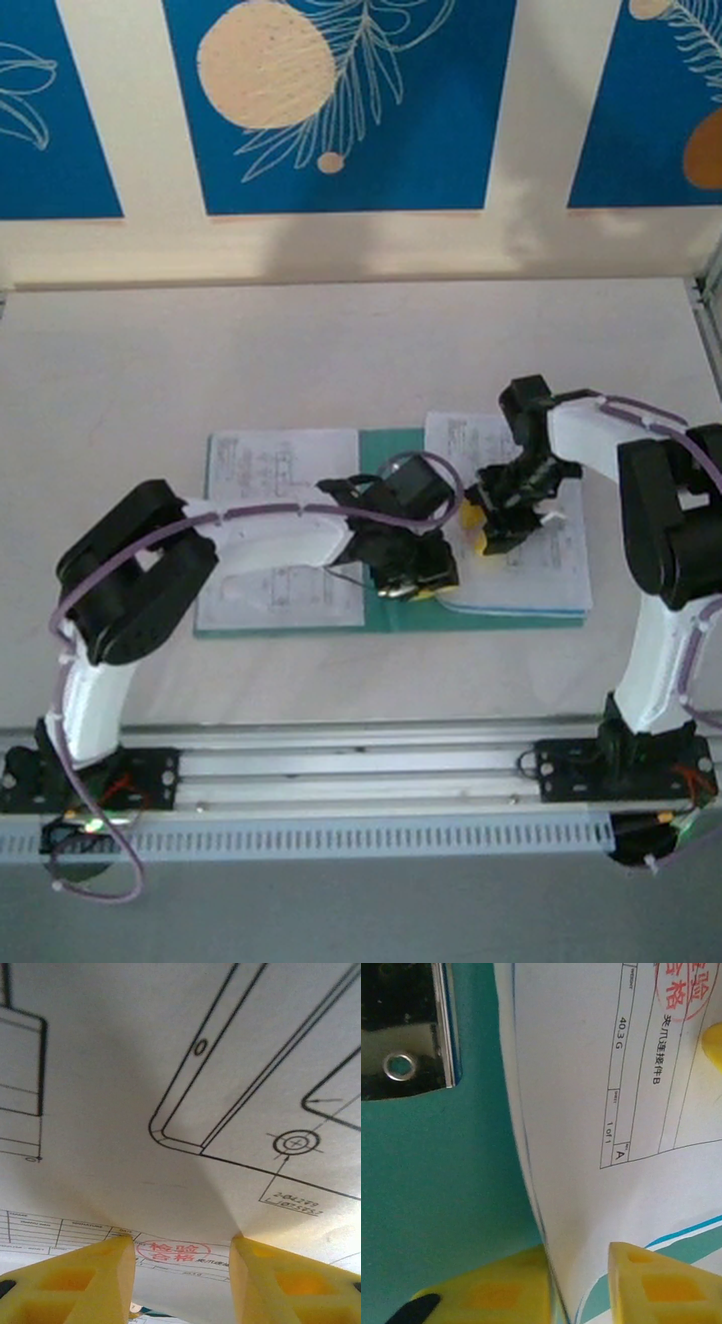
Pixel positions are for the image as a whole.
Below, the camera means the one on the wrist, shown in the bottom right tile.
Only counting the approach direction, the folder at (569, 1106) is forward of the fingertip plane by 1.3 centimetres.
